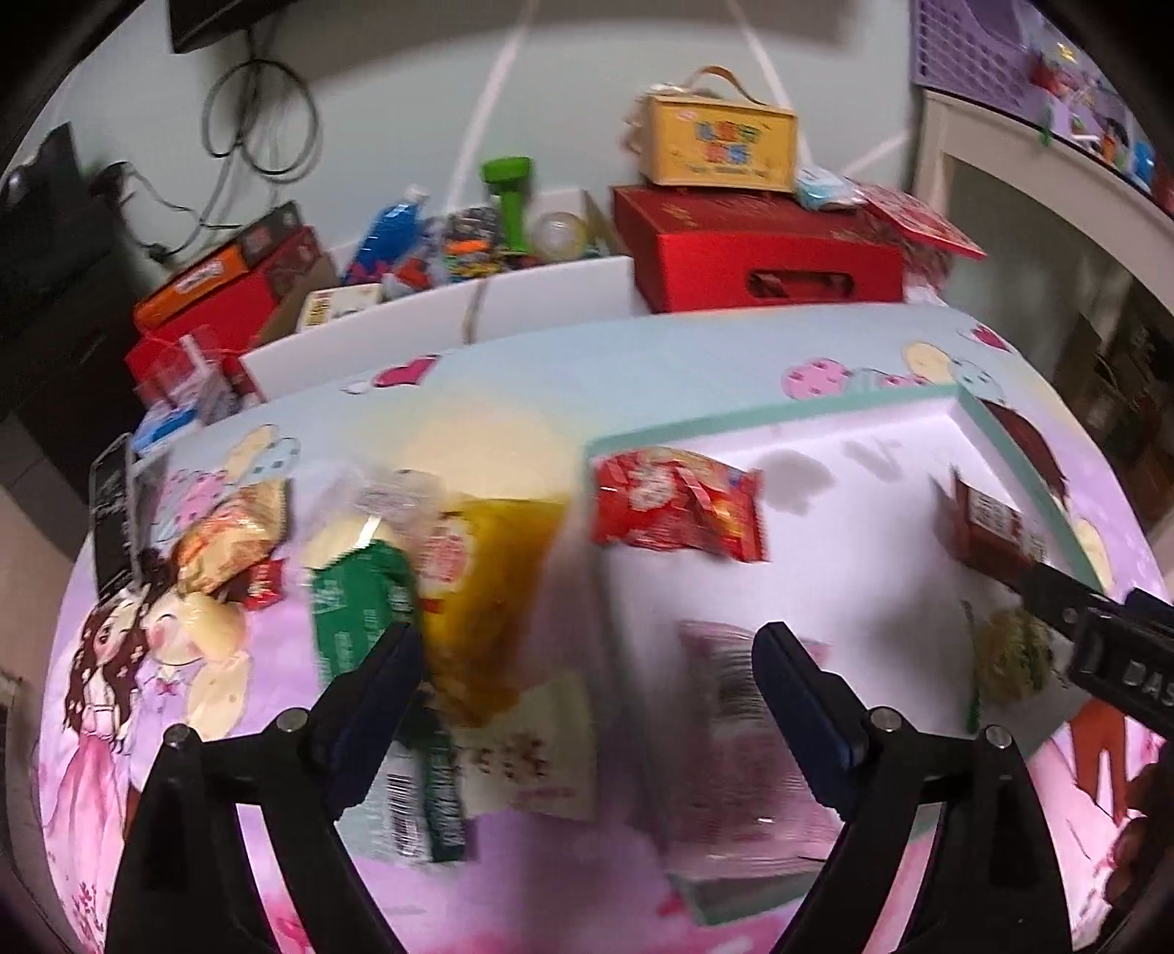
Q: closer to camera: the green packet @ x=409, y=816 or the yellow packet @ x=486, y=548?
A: The green packet sits closer.
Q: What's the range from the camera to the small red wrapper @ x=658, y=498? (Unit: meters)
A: Around 0.189 m.
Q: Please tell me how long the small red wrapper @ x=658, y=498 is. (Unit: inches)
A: Estimated 2.9 in.
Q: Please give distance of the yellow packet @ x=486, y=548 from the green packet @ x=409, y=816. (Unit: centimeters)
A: About 11.3 cm.
